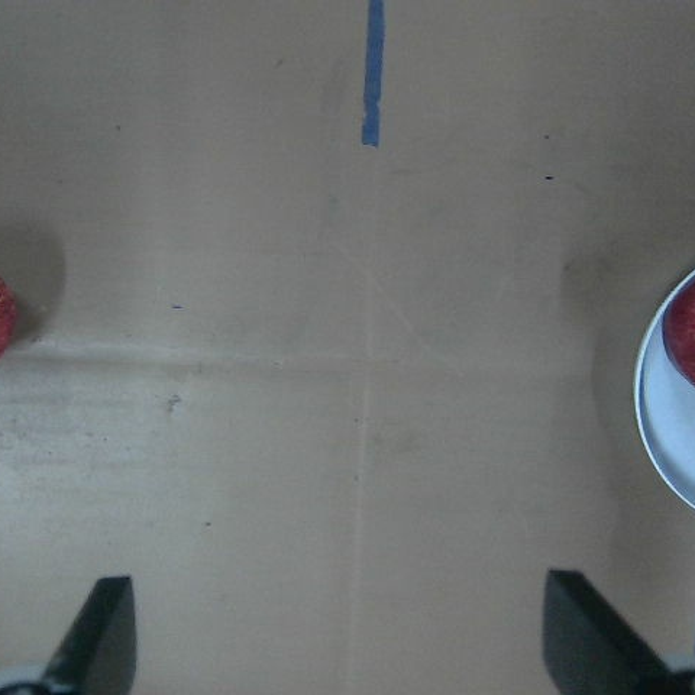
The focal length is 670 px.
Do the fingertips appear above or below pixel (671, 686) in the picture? Above
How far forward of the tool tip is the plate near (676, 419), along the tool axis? 0.257 m
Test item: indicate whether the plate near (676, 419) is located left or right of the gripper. Right
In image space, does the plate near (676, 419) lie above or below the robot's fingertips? Above
